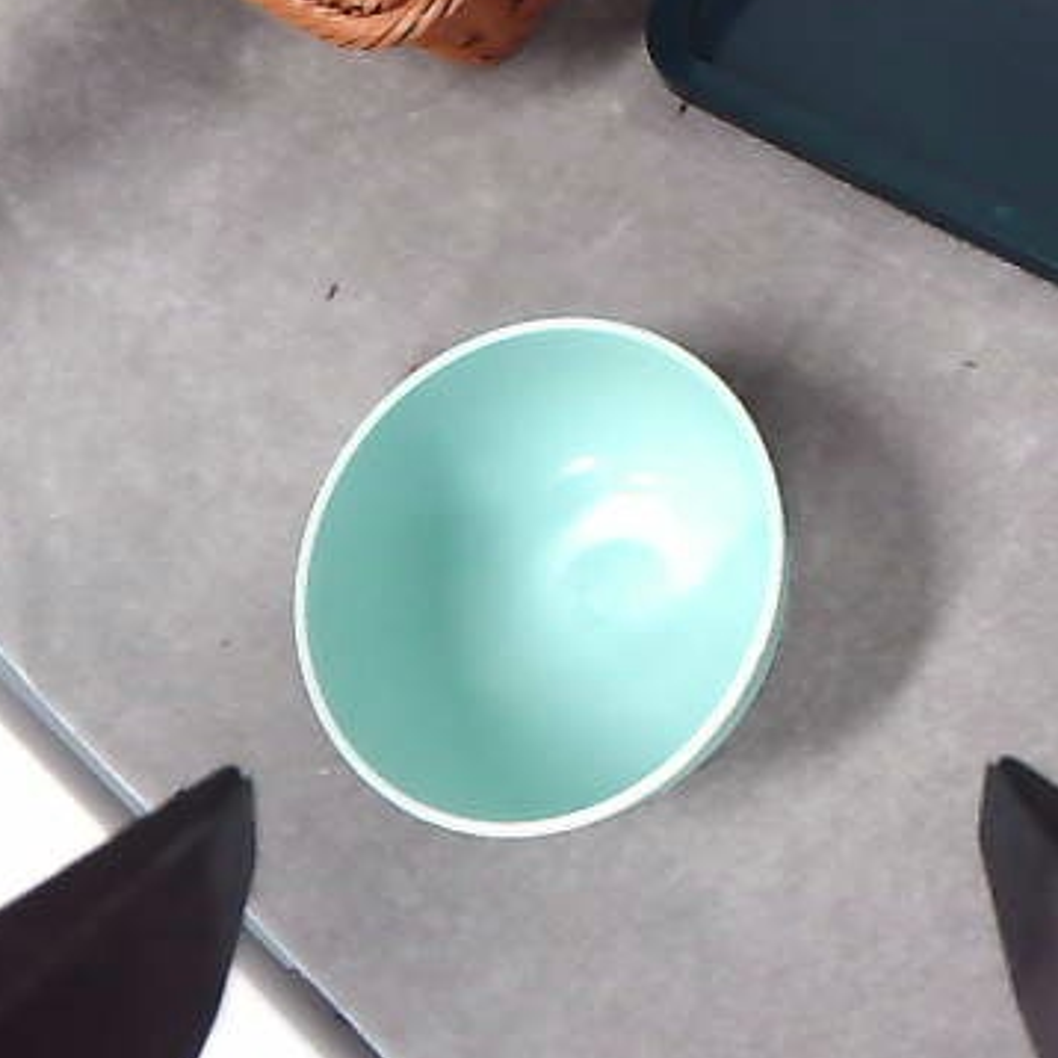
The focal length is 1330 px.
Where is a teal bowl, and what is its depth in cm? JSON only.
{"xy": [545, 577], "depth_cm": 35.7}
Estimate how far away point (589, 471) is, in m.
0.358
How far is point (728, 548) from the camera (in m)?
0.332
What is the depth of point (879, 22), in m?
0.372
